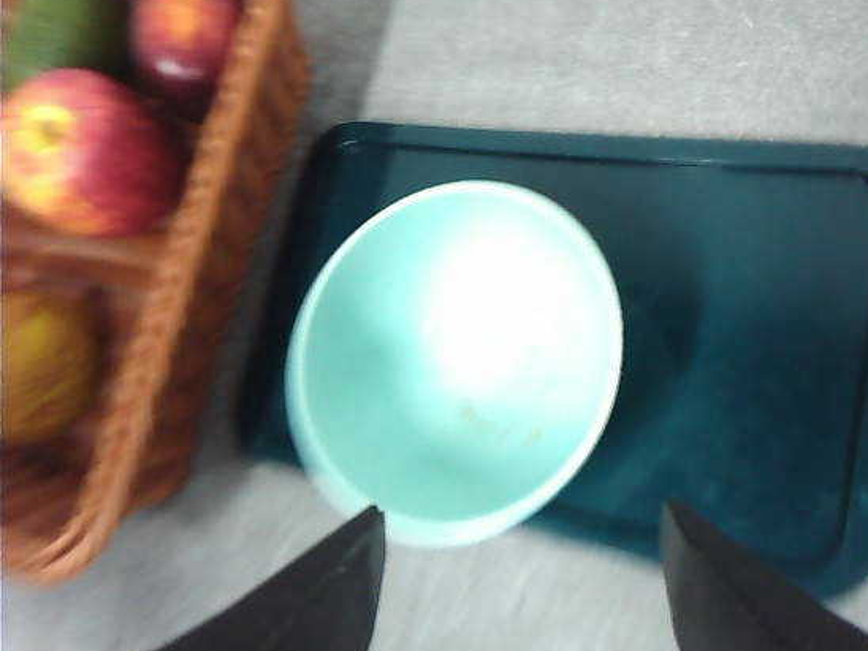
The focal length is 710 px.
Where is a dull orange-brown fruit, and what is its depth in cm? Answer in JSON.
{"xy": [40, 360], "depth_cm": 31.0}
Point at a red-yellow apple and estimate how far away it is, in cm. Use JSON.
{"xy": [79, 154], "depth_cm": 29.7}
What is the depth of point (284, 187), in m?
0.35
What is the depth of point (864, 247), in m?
0.26
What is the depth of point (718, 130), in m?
0.29
